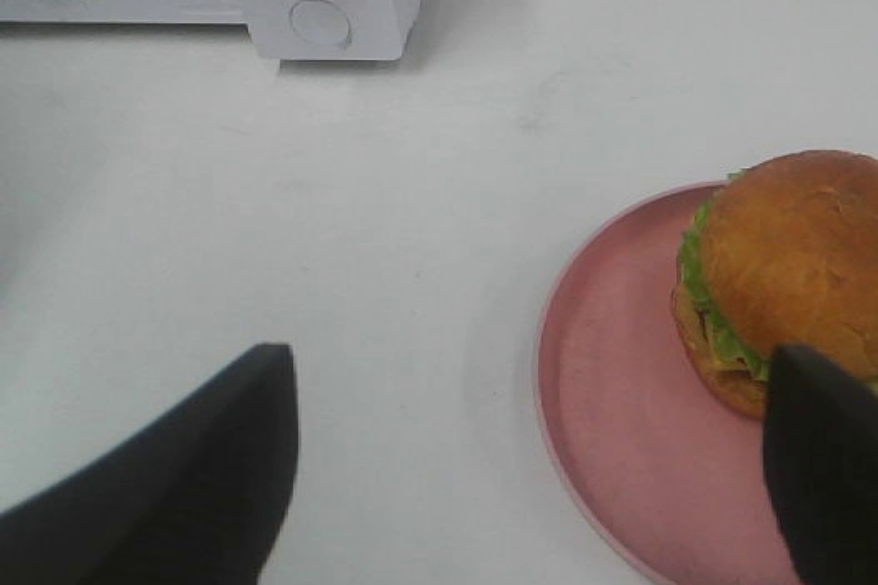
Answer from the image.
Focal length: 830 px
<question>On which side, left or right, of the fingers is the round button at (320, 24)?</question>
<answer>left</answer>
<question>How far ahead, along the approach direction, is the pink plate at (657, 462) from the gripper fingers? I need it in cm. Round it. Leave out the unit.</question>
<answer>19</answer>
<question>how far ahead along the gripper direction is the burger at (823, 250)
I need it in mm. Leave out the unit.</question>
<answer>175</answer>
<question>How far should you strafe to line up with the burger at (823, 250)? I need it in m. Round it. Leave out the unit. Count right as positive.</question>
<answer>+0.11</answer>
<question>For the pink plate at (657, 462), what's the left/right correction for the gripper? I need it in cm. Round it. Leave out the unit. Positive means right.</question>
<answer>+6</answer>
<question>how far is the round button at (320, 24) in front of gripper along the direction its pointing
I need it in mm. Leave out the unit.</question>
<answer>411</answer>
